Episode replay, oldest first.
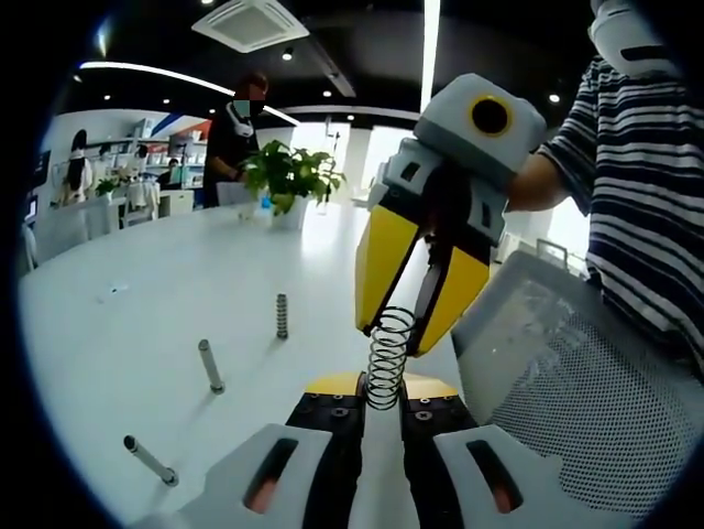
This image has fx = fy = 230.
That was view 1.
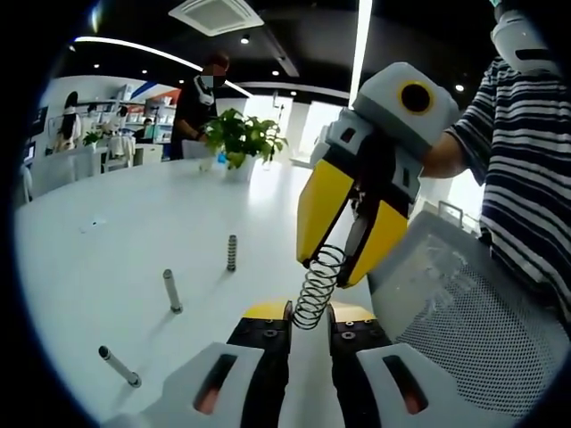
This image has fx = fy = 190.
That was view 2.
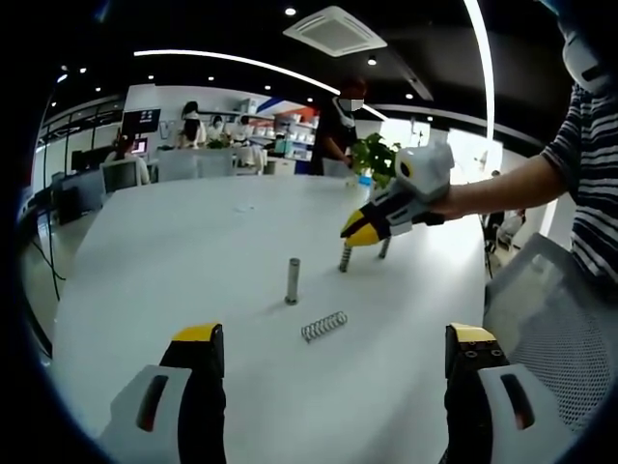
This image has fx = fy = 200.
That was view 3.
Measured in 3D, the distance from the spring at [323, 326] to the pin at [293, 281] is 60 millimetres.
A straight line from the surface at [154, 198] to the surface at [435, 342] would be 824 millimetres long.
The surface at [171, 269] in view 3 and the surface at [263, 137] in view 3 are 4892 millimetres apart.
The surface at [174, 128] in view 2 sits 1031 millimetres from the camera.
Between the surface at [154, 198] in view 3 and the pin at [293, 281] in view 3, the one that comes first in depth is the pin at [293, 281] in view 3.
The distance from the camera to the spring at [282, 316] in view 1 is 252 millimetres.
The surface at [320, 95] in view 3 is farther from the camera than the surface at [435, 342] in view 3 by 4338 millimetres.
